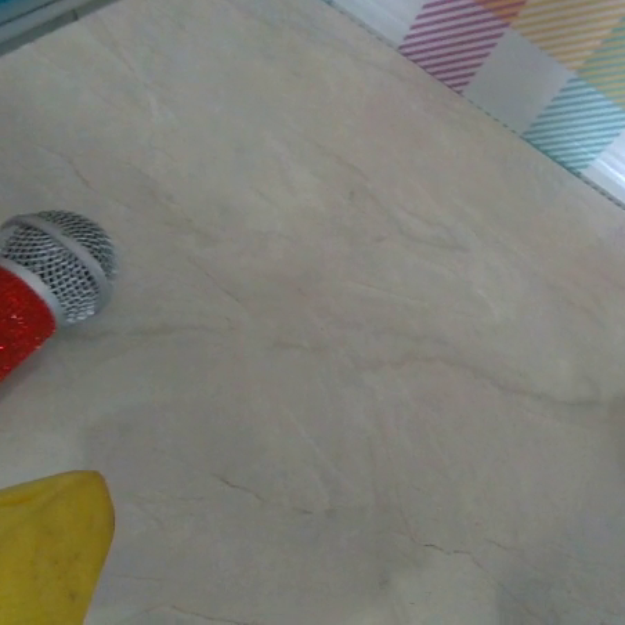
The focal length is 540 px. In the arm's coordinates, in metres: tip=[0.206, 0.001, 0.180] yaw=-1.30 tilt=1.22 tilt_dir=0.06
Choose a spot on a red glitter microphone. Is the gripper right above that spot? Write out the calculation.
Red glitter microphone: pixel (28, 295)
Spot straight below the gripper: below the picture
Offset right in the picture ≈ -0.088 m
Offset up in the picture ≈ 0.102 m
Picture right, in the arm's axes = (cos(yaw), sin(yaw)) = (cos(-1.30), sin(-1.30)) = (0.267, -0.964)
Picture up, in the arm's axes = (-sin(yaw), cos(yaw)) = (0.964, 0.267)
Move = offset right × picture right + offset up × picture up = -0.088 × (0.267, -0.964) + 0.102 × (0.964, 0.267) = (0.075, 0.112) m
New position = tip + move = (0.206, 0.001) + (0.075, 0.112) = (0.281, 0.113) m
Distance to move = √(0.075² + 0.112²) = 0.135 m
Lined up (within 0.02 m)? 0.135 ≥ 0.02, so no
